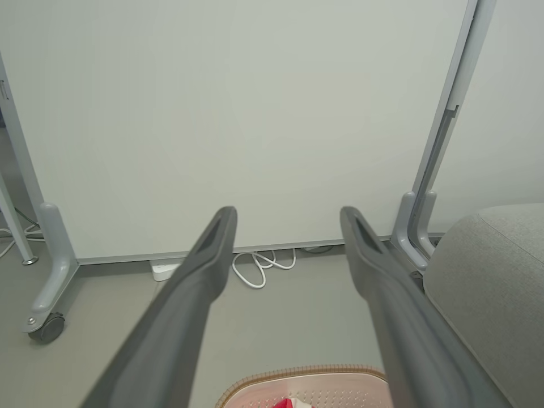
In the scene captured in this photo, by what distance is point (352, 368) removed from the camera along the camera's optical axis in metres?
0.44

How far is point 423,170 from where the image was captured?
79.2 cm

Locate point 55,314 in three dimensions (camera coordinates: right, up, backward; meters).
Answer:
(-0.487, -0.249, -0.657)

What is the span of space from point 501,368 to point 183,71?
2.669ft

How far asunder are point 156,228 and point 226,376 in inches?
15.66

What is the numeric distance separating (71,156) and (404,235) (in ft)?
3.09

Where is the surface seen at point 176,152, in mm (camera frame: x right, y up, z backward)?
(-221, 122, -664)

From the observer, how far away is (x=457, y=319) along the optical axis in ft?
1.74

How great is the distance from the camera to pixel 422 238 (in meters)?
0.89

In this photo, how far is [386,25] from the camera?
0.58m

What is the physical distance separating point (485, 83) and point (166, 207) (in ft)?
2.98

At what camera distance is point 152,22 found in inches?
21.02

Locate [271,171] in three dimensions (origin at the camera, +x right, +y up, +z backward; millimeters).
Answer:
(1, 84, -724)

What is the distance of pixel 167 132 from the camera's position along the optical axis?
64.0 centimetres

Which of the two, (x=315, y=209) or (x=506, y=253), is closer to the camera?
(x=506, y=253)

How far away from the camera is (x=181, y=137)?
0.65 m

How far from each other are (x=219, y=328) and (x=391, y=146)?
2.130ft

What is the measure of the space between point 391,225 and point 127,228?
30.41 inches

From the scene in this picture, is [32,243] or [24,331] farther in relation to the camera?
[32,243]

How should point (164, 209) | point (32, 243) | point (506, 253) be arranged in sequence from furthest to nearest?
point (32, 243), point (164, 209), point (506, 253)

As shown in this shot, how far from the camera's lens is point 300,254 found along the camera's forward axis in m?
0.93

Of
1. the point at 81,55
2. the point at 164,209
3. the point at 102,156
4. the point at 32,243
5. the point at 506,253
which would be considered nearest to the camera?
the point at 506,253
